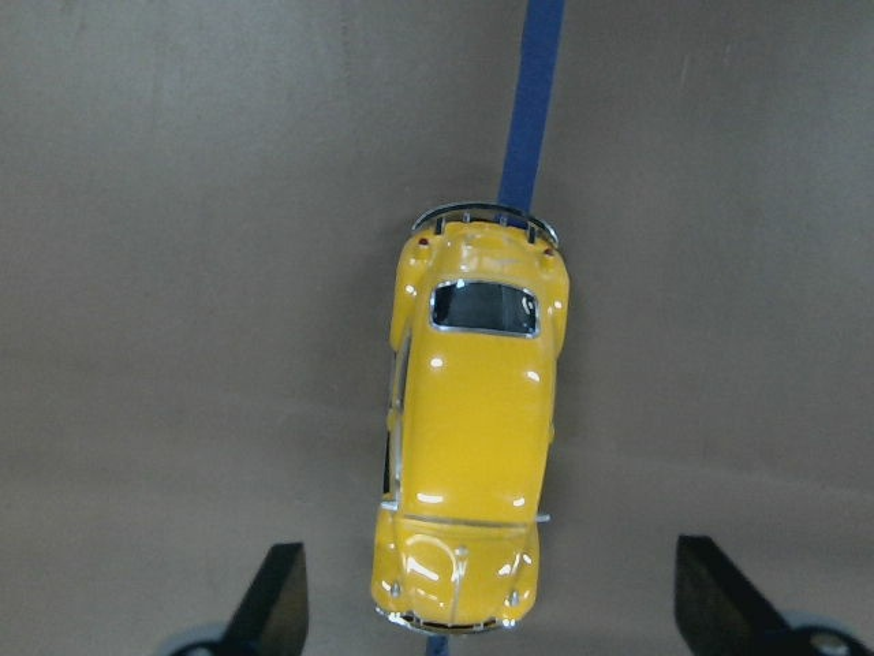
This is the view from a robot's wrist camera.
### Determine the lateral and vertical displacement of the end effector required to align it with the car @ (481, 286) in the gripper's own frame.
0.1 cm left, 6.8 cm up.

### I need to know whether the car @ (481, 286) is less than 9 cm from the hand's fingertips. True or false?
True.

